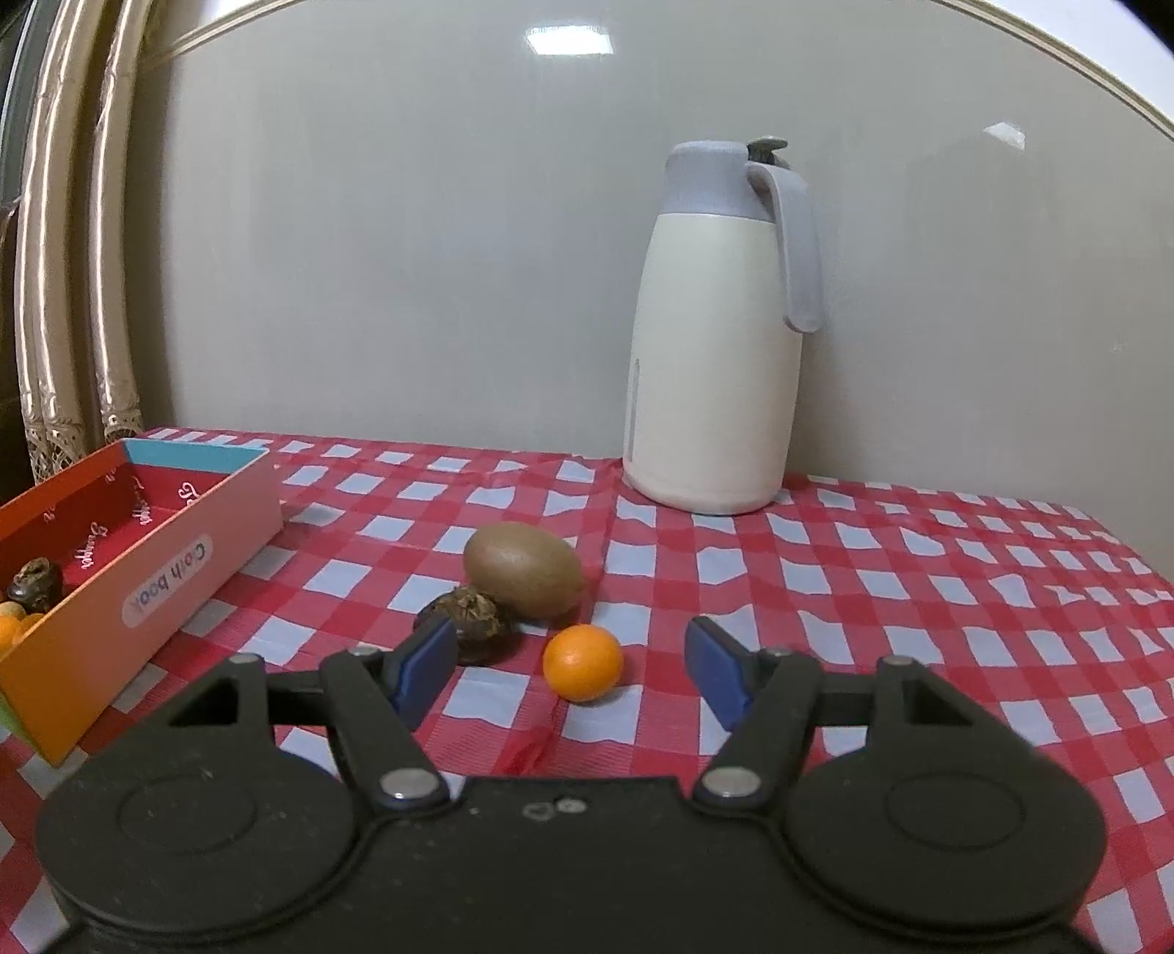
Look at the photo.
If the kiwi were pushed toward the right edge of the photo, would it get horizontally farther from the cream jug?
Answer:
No.
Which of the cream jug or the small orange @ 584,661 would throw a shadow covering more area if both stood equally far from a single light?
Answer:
The cream jug.
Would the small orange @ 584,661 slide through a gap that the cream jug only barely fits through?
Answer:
Yes.
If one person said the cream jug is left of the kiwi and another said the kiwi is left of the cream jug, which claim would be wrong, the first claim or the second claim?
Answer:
The first claim.
